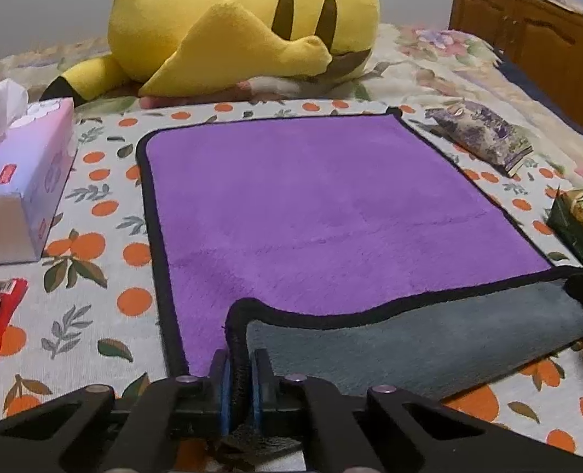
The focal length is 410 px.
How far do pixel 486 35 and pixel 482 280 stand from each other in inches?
67.24

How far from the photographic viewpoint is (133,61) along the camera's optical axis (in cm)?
46.5

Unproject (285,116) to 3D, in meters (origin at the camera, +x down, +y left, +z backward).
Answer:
(-0.132, 0.005, -0.433)

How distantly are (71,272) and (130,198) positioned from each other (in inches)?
3.25

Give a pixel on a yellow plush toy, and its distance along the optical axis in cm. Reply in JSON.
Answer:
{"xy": [240, 12], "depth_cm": 38.5}

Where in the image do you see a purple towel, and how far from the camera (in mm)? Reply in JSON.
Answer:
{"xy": [323, 203], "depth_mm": 301}

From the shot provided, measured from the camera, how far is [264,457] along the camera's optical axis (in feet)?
0.508

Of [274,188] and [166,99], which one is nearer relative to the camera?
[274,188]

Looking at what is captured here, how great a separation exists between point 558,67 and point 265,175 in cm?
145.1

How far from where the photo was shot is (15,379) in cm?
16.2

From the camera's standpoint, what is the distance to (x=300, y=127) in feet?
1.329

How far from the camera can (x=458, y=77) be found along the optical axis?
2.409 feet

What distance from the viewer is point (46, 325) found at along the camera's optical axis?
191 mm

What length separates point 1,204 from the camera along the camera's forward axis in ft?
0.638

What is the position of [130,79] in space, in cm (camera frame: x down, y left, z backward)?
(-23.1, 22.6, -52.5)

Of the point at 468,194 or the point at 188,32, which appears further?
the point at 188,32

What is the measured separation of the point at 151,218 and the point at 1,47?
4.894 ft

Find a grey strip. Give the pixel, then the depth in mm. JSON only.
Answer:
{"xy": [404, 351], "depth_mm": 187}

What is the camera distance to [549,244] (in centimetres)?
30.8

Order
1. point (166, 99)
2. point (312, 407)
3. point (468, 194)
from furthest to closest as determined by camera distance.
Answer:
1. point (166, 99)
2. point (468, 194)
3. point (312, 407)

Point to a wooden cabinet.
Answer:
[569,61]
